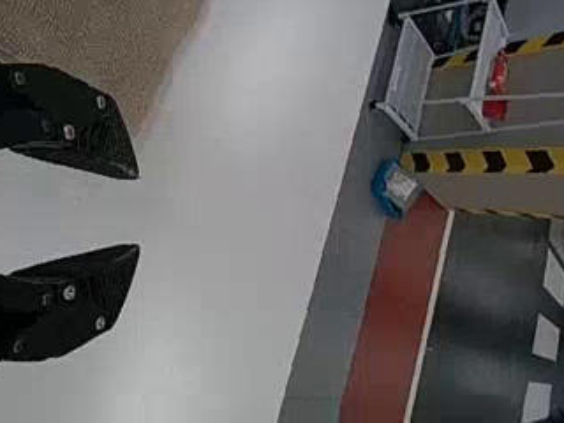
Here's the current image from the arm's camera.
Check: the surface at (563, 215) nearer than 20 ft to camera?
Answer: yes
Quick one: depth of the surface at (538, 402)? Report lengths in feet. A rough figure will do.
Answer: 19 ft
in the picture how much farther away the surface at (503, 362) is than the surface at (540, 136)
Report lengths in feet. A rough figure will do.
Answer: 8 ft
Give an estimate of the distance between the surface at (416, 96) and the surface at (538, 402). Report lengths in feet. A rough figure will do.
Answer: 19 ft
